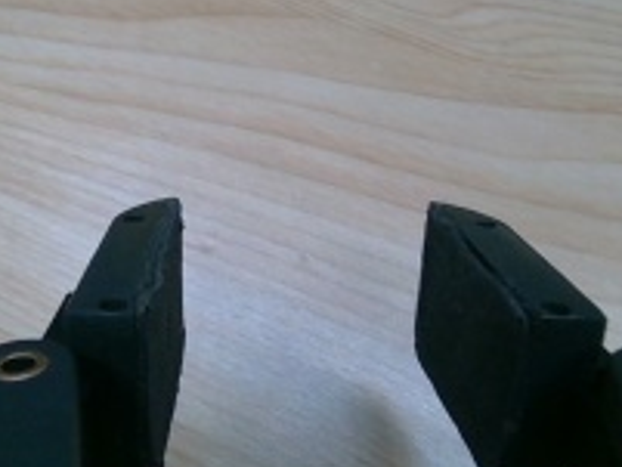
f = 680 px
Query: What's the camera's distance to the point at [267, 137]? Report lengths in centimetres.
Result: Approximately 15.8 cm
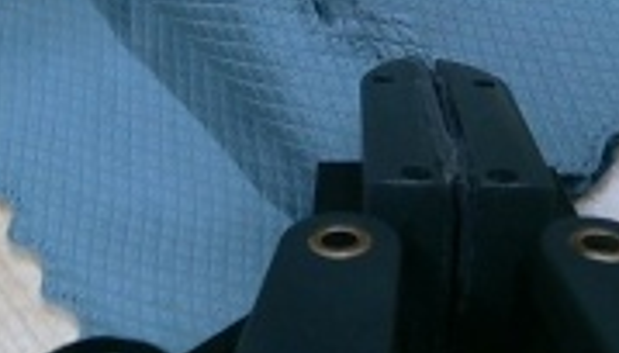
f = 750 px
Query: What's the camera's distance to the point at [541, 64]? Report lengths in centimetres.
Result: Approximately 12.0 cm
